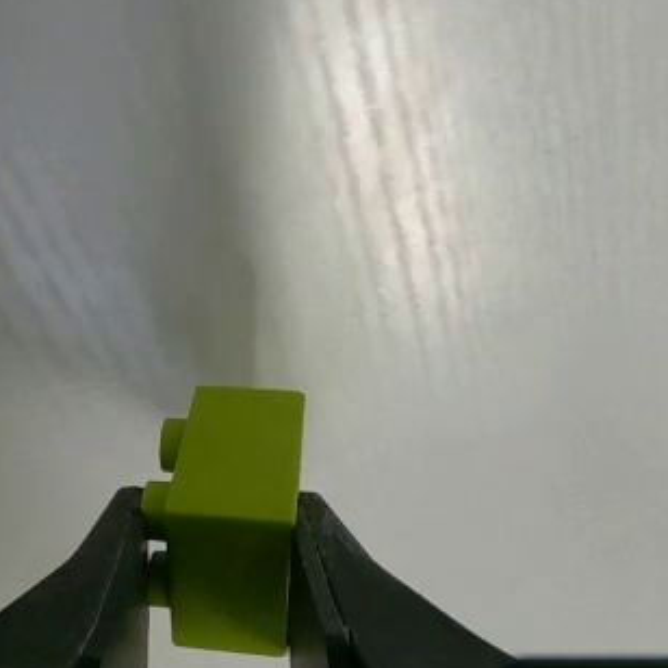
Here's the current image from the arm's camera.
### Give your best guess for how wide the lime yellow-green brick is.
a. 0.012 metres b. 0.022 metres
b

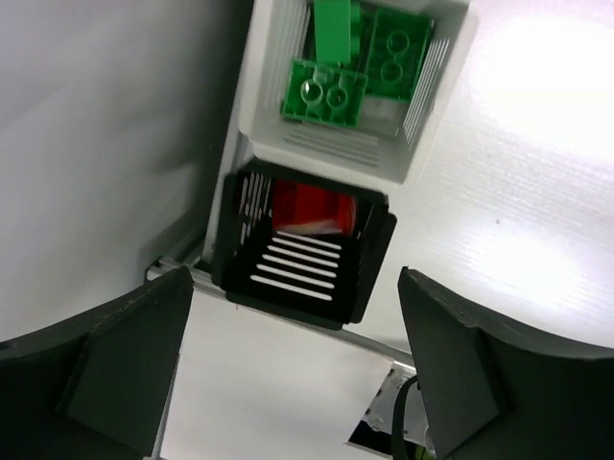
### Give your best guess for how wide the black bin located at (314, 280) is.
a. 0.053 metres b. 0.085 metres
b

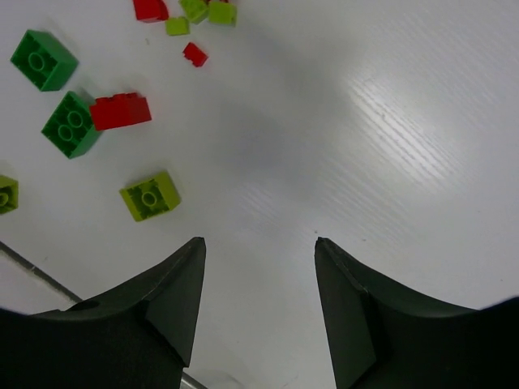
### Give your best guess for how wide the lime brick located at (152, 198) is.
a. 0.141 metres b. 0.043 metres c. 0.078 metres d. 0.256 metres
b

